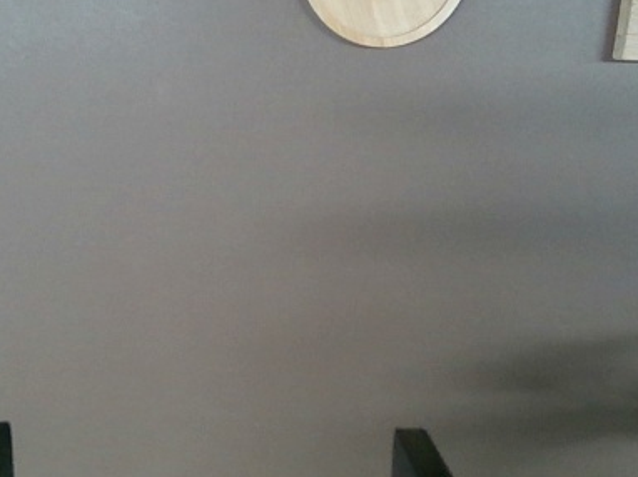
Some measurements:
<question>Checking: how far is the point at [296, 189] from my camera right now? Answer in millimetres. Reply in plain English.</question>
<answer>Maybe 572 mm.</answer>
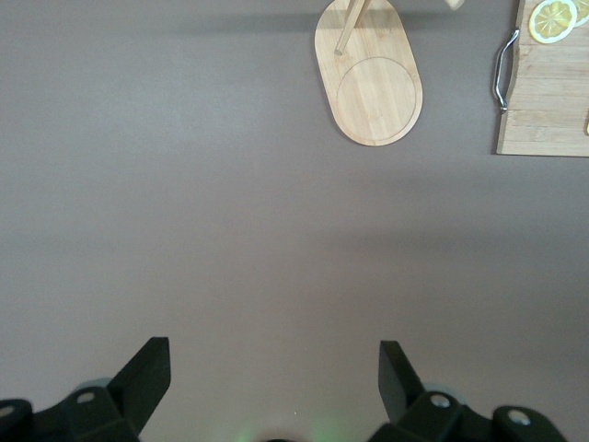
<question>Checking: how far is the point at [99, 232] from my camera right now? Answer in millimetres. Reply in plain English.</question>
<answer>Maybe 600 mm.</answer>
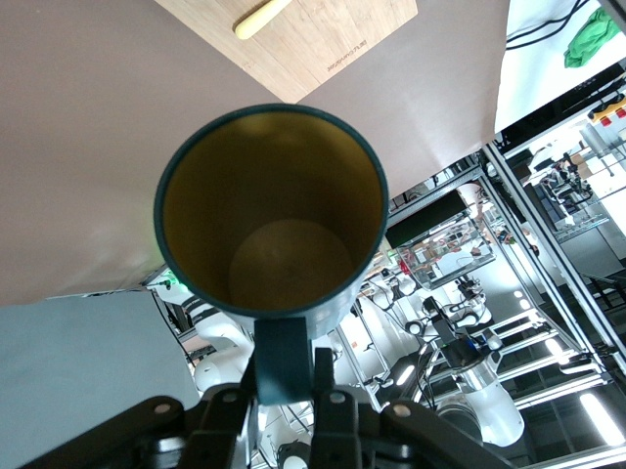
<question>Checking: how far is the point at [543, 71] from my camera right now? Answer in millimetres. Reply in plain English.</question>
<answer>Maybe 1064 mm.</answer>
